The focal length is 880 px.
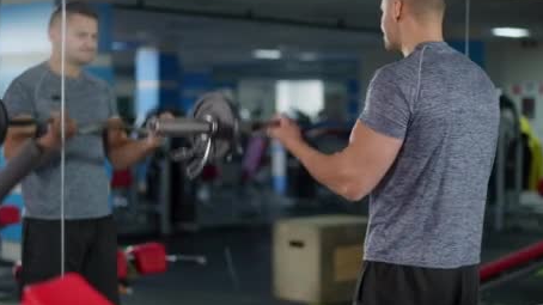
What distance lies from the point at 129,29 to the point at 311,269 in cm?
187

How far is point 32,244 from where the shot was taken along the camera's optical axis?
2548 millimetres

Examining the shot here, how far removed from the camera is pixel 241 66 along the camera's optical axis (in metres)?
14.1

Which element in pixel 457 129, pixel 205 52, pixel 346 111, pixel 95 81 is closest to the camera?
pixel 457 129

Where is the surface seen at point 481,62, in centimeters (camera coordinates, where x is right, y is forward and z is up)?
(90, 376, 38)

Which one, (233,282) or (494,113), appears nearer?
(494,113)

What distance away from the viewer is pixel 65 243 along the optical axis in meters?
2.60

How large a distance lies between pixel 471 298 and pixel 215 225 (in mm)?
6424

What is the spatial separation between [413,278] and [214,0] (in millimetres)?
2408

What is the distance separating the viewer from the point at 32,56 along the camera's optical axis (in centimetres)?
247

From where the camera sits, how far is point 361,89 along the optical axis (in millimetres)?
3828

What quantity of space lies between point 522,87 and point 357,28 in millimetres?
920

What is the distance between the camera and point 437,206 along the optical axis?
2022 mm

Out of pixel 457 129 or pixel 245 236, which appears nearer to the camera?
pixel 457 129

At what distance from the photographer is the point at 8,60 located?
2430mm

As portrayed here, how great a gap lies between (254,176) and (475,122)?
329 inches

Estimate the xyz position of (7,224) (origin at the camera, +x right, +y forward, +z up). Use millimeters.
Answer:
(-765, 2563, -208)

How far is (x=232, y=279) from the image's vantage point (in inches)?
205

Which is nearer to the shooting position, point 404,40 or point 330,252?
point 404,40

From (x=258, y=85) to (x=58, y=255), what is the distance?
1312cm

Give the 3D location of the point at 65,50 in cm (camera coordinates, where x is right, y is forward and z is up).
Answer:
(-59, 252, 29)

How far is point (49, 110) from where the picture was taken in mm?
2498

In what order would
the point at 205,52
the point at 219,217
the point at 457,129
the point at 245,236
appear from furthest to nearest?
1. the point at 205,52
2. the point at 219,217
3. the point at 245,236
4. the point at 457,129
